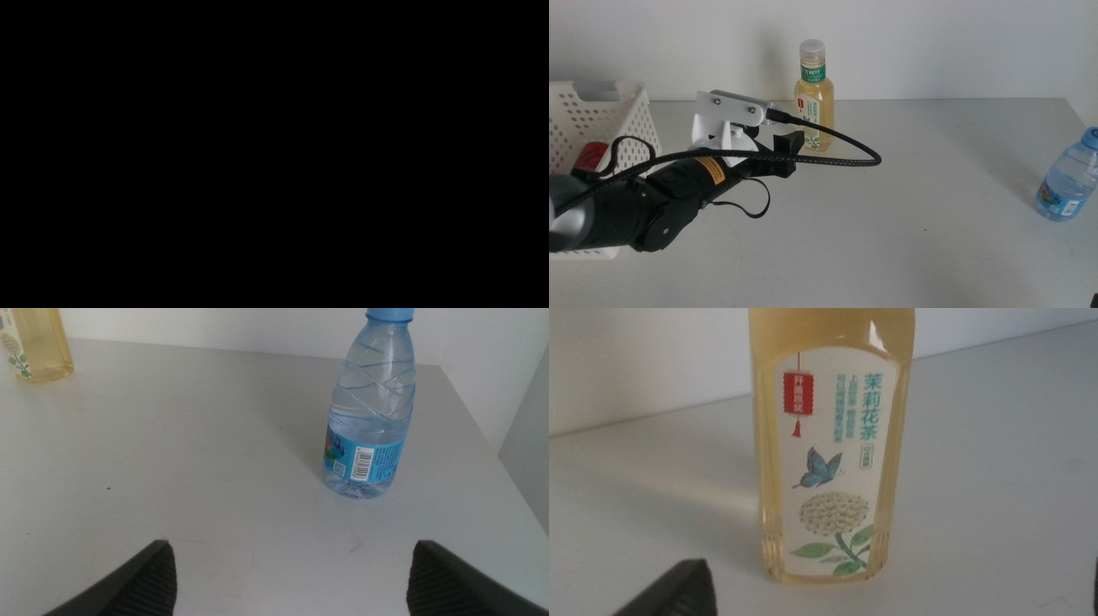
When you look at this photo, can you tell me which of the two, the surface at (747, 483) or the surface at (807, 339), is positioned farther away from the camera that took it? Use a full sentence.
Comparing how far the surface at (747, 483) and the surface at (807, 339) are from the camera, the farther is the surface at (747, 483).
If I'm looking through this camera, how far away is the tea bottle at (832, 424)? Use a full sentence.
The range from the camera to the tea bottle at (832, 424) is 229 millimetres.
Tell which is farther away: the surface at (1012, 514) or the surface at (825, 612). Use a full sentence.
Between the surface at (1012, 514) and the surface at (825, 612), the more distant from the lens is the surface at (1012, 514).
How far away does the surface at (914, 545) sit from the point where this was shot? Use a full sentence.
The surface at (914, 545) lies at roughly 315 millimetres from the camera.
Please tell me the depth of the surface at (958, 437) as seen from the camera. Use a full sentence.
The photo places the surface at (958, 437) at a depth of 381 millimetres.
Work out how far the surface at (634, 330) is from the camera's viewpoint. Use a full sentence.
From the viewpoint of this photo, the surface at (634, 330) is 360 millimetres away.
